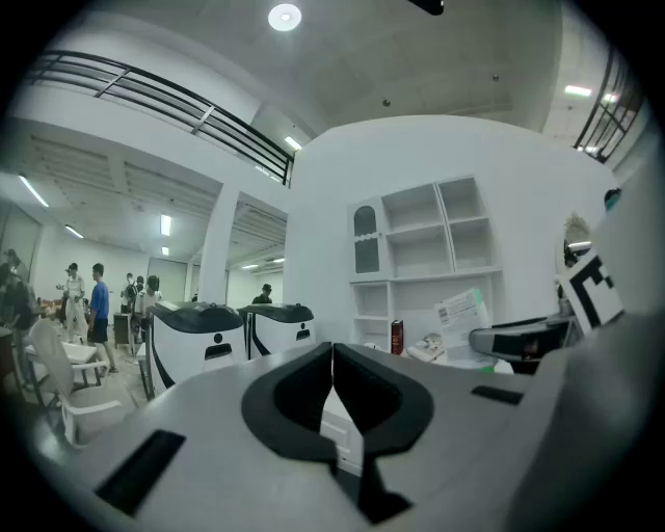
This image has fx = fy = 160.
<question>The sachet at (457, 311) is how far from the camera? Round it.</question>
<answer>about 0.2 m</answer>
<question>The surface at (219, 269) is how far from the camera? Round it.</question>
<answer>about 1.5 m</answer>
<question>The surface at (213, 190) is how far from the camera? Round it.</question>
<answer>about 1.6 m</answer>
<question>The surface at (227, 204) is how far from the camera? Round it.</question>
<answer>about 1.6 m</answer>
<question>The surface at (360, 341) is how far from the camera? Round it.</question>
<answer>about 1.2 m</answer>
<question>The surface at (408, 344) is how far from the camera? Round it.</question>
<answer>about 1.1 m</answer>
